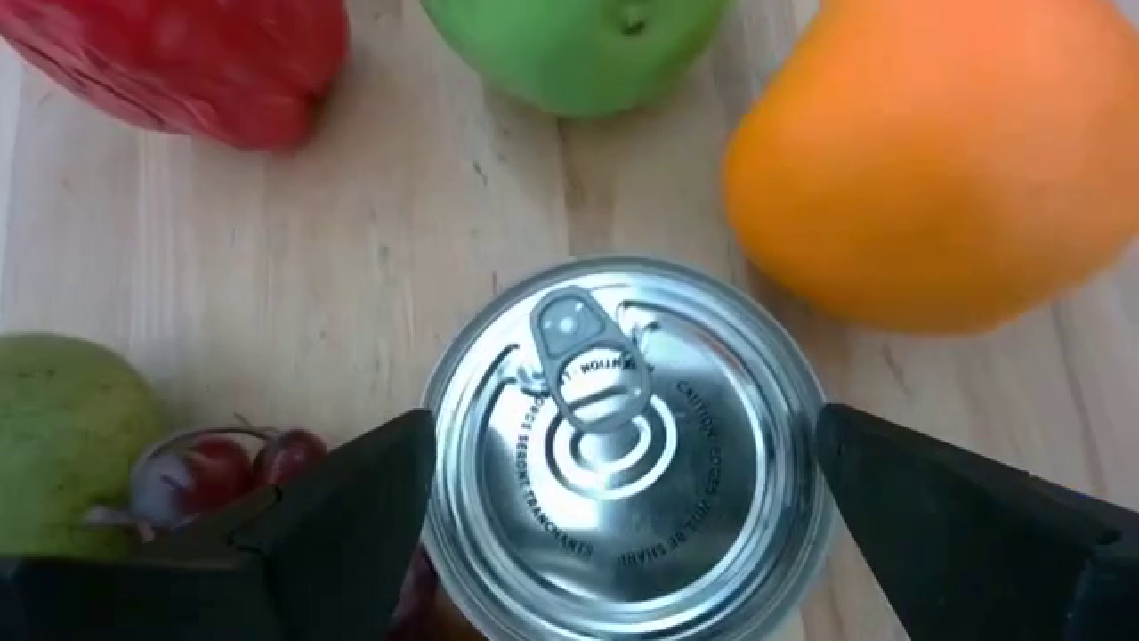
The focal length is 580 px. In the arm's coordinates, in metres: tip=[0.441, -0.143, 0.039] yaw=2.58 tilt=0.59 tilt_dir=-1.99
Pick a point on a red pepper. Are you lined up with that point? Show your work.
Red pepper: pixel (216, 70)
Going straight down, the gripper lands at: (627, 427)
Error right in the picture ≈ -0.091 m
Error up in the picture ≈ 0.080 m
Picture right, in the arm's axes = (cos(yaw), sin(yaw)) = (cos(2.58), sin(2.58)) = (-0.846, 0.533)
Picture up, in the arm's axes = (-sin(yaw), cos(yaw)) = (-0.533, -0.846)
Move = error right × picture right + error up × picture up = -0.091 × (-0.846, 0.533) + 0.080 × (-0.533, -0.846) = (0.034, -0.116) m
Target = tip + move = (0.441, -0.143) + (0.034, -0.116) = (0.475, -0.259) m
Distance to move = √(0.034² + (-0.116)²) = 0.121 m
Lined up (within 0.02 m)? 0.121 ≥ 0.02, so no
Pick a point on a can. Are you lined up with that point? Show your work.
Can: pixel (630, 513)
Going straight down, the gripper lands at: (627, 427)
Error right in the picture ≈ 0.000 m
Error up in the picture ≈ -0.017 m
Picture right, in the arm's axes = (cos(yaw), sin(yaw)) = (cos(2.58), sin(2.58)) = (-0.846, 0.533)
Picture up, in the arm's axes = (-sin(yaw), cos(yaw)) = (-0.533, -0.846)
Move = error right × picture right + error up × picture up = 0.000 × (-0.846, 0.533) + (-0.017) × (-0.533, -0.846) = (0.009, 0.014) m
Target = tip + move = (0.441, -0.143) + (0.009, 0.014) = (0.450, -0.129) m
Distance to move = √(0.009² + 0.014²) = 0.017 m
Lined up (within 0.02 m)? 0.017 < 0.02, so yes
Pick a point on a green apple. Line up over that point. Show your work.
Green apple: pixel (588, 56)
Going straight down, the gripper lands at: (627, 427)
Error right in the picture ≈ -0.007 m
Error up in the picture ≈ 0.076 m
Picture right, in the arm's axes = (cos(yaw), sin(yaw)) = (cos(2.58), sin(2.58)) = (-0.846, 0.533)
Picture up, in the arm's axes = (-sin(yaw), cos(yaw)) = (-0.533, -0.846)
Move = error right × picture right + error up × picture up = -0.007 × (-0.846, 0.533) + 0.076 × (-0.533, -0.846) = (-0.035, -0.068) m
Target = tip + move = (0.441, -0.143) + (-0.035, -0.068) = (0.406, -0.211) m
Distance to move = √((-0.035)² + (-0.068)²) = 0.076 m
Lined up before the move (within 0.02 m)? 0.076 ≥ 0.02, so no
